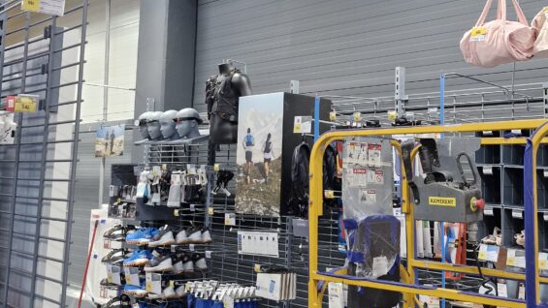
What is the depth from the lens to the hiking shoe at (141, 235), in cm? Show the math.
Edges: (126, 233), (157, 233)
Actual size across the view: about 25.0 cm
Size in pixels = 157 - 126 = 31 px
Focal length: about 660 px
Distance = focal length * actual size / size in pixels = 660 * 25.0 / 31 = 532.3 cm
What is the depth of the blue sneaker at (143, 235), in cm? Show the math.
Edges: (126, 233), (157, 233)
Actual size across the view: about 25.0 cm
Size in pixels = 157 - 126 = 31 px
Distance = focal length * actual size / size in pixels = 660 * 25.0 / 31 = 532.3 cm
